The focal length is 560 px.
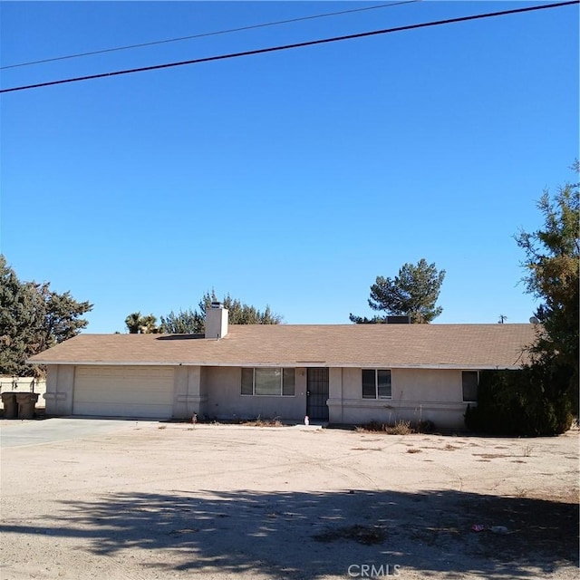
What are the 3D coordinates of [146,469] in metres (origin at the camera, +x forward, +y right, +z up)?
(12.49, -3.18, -3.98)

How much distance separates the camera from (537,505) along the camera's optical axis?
9375 millimetres

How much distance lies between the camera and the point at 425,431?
21094 mm

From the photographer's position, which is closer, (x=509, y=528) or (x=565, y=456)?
(x=509, y=528)

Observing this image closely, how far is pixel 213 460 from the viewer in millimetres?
13945

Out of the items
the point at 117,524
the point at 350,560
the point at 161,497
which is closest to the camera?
the point at 350,560

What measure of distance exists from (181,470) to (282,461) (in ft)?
8.84

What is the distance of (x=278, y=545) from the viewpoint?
23.2 feet

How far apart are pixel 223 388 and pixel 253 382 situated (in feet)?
4.70

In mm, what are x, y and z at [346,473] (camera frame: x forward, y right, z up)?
(12477, 1251, -4054)

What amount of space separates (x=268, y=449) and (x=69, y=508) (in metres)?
7.86

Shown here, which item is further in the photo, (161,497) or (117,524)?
(161,497)

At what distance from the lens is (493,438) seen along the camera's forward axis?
63.7ft

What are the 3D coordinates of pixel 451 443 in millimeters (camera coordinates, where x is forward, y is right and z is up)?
(17781, 5093, -4837)

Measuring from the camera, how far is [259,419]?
2341 cm

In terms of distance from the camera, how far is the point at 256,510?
348 inches

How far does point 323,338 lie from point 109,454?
13405 millimetres

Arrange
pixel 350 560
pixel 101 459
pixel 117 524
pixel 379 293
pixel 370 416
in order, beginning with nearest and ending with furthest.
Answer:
1. pixel 350 560
2. pixel 117 524
3. pixel 101 459
4. pixel 370 416
5. pixel 379 293

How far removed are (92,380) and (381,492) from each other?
61.9ft

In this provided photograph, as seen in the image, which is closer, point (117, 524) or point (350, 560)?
point (350, 560)

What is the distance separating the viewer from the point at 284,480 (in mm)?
11594

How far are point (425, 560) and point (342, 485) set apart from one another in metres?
4.73

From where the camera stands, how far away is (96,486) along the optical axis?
10578 mm
